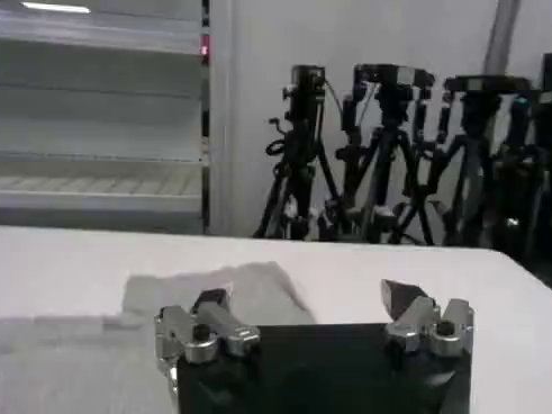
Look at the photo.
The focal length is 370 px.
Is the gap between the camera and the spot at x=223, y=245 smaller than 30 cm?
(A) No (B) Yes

(A) No

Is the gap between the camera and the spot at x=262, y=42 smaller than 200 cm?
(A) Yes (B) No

(A) Yes

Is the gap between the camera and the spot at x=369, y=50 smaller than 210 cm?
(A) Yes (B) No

(A) Yes

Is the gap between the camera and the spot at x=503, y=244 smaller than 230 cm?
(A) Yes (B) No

(A) Yes

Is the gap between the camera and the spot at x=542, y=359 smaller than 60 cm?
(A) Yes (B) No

(A) Yes

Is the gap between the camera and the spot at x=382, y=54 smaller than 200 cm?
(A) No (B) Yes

(B) Yes

